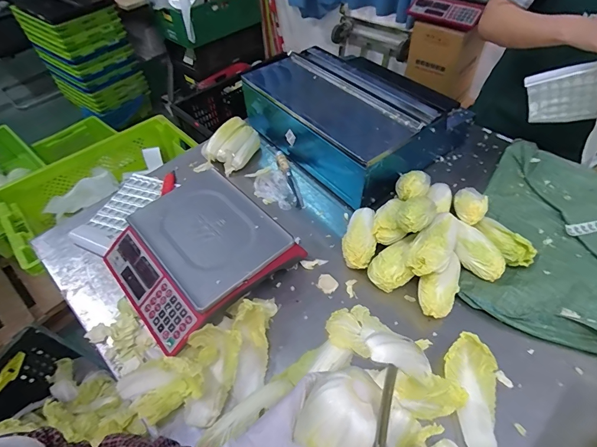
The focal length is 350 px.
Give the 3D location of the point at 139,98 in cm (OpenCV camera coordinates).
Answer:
(-97.3, -76.6, 216.7)

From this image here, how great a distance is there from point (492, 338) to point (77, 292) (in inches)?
32.38

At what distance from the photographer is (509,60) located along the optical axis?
97.5 centimetres

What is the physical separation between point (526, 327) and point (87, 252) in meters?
0.902

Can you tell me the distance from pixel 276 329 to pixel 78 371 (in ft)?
2.500

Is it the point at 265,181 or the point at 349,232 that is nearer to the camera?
the point at 349,232

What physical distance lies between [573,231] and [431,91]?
1089 mm

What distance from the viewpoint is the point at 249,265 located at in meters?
0.641

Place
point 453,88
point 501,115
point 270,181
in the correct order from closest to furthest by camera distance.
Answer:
point 270,181
point 501,115
point 453,88

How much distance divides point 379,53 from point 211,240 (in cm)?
170.4

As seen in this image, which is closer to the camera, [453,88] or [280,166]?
[280,166]

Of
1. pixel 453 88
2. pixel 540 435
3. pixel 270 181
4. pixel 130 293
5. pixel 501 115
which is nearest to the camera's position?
pixel 540 435

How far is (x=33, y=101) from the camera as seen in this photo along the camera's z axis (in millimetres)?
2074

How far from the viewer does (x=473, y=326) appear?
0.651 metres

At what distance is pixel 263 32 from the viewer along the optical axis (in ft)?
7.388

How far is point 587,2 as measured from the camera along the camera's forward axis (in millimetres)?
761

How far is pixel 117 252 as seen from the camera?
2.372 feet

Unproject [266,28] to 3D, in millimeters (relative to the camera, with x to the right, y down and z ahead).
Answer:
(-204, -1241, 2222)

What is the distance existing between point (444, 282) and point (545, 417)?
253 millimetres

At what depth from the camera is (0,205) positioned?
971 mm

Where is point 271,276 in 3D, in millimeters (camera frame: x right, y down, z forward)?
(-55, 111, 731)

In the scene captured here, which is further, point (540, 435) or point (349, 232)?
point (349, 232)

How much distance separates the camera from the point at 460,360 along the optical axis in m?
0.577
